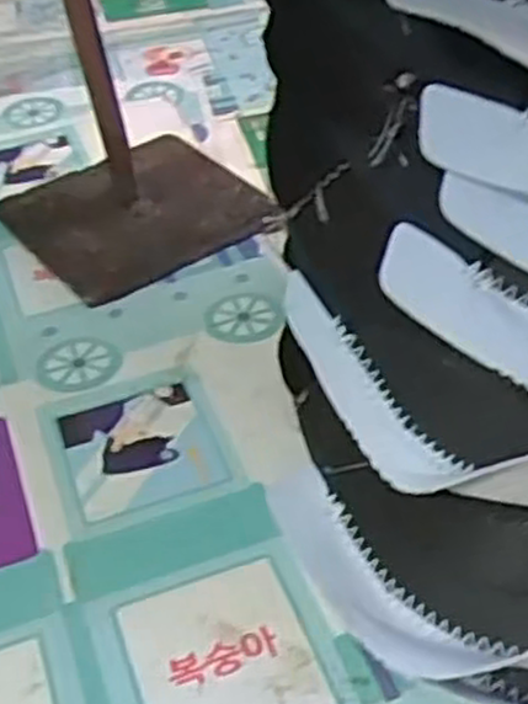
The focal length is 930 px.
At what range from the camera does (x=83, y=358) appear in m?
0.460

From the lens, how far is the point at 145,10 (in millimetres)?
780

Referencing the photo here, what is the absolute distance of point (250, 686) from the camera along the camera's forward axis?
1.049 feet

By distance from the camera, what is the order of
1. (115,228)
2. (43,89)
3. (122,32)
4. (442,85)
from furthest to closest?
(122,32)
(43,89)
(115,228)
(442,85)

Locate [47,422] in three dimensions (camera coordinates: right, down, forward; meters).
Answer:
(-0.097, 0.032, 0.426)

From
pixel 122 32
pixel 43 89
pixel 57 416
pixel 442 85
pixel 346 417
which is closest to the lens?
pixel 442 85

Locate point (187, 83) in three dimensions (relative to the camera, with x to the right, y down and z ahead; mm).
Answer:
(-55, -194, 675)

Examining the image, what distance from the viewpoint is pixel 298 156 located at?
0.366 metres

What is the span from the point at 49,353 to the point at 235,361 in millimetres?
92

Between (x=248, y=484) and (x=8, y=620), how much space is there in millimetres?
105

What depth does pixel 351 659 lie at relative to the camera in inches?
12.84

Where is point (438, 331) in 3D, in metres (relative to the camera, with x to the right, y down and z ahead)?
(0.059, -0.007, 0.313)

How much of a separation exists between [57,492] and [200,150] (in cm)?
28.4

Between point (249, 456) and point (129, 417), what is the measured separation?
61mm

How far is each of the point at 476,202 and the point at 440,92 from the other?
3.7 centimetres

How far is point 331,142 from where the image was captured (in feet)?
1.132

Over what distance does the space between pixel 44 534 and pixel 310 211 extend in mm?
164

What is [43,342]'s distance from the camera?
47.2 cm

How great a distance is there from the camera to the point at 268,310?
0.478 m

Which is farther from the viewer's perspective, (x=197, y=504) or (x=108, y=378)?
(x=108, y=378)

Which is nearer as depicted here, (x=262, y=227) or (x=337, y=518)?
(x=337, y=518)

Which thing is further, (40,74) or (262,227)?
(40,74)

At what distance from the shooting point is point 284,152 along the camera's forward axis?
37.6 cm
